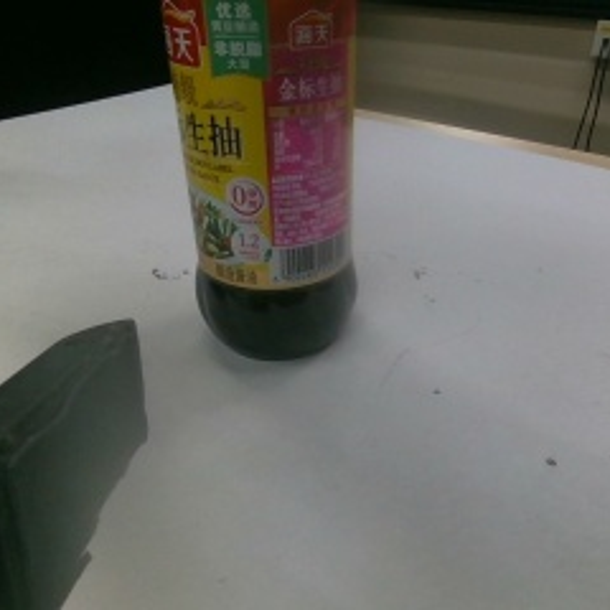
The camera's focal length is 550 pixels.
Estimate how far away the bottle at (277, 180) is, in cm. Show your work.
True size: about 5.4 cm
Edge pixels: (189, 180), (349, 180)
Size in pixels = 349 - 189 = 160 px
Distance = focal length * true size / size in pixels = 550 * 5.4 / 160 = 18.6 cm
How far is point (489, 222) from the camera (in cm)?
32.9
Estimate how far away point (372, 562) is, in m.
0.148
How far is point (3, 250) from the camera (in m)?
0.301
